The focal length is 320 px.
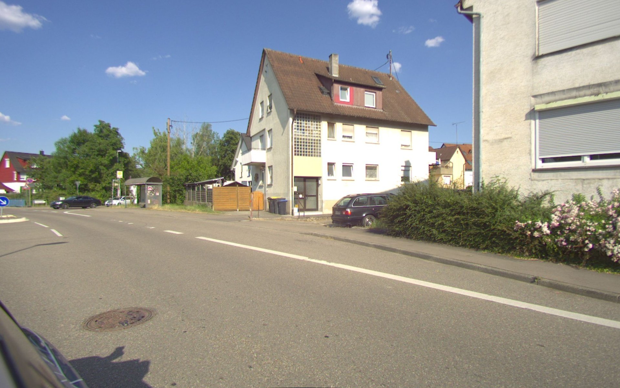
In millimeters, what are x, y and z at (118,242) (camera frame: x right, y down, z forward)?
(-5688, 1455, 9815)

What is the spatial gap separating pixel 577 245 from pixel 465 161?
5705 centimetres

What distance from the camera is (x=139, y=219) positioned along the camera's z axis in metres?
17.9

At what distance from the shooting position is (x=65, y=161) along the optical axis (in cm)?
4806

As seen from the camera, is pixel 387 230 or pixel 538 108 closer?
pixel 538 108

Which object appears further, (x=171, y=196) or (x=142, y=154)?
(x=142, y=154)

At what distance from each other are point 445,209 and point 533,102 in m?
3.36

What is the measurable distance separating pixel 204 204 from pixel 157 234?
1411 centimetres

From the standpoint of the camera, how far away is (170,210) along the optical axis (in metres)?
23.8

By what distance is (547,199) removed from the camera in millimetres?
7805

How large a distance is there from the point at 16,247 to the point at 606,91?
15.0 m

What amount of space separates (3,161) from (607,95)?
91.2 meters

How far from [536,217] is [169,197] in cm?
3448

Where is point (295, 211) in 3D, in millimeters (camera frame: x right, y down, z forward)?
(-601, 1189, 20904)

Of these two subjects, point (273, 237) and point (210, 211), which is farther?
point (210, 211)

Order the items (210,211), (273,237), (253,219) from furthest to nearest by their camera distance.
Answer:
(210,211) > (253,219) > (273,237)

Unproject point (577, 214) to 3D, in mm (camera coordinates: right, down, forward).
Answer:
(5021, 379, 5937)

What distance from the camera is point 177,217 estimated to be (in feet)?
62.2

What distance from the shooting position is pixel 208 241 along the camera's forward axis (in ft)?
31.5

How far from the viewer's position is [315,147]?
21.6 m

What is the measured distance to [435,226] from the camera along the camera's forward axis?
871 centimetres

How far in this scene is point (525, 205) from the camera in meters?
7.29

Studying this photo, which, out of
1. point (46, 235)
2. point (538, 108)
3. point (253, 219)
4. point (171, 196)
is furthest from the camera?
point (171, 196)
